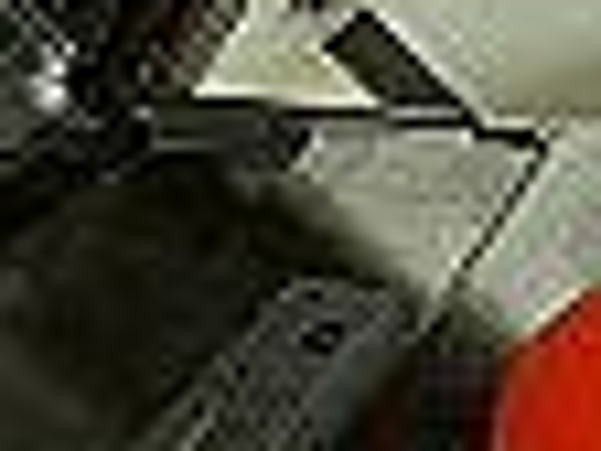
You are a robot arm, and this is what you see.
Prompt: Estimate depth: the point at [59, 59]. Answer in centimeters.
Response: The point at [59, 59] sits about 101.9 centimeters away.

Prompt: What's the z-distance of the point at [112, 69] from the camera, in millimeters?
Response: The point at [112, 69] sits about 1003 millimeters away.

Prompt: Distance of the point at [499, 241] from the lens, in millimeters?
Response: 602 millimeters.

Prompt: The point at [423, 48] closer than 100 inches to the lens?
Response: yes

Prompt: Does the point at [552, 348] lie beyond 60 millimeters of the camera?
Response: yes

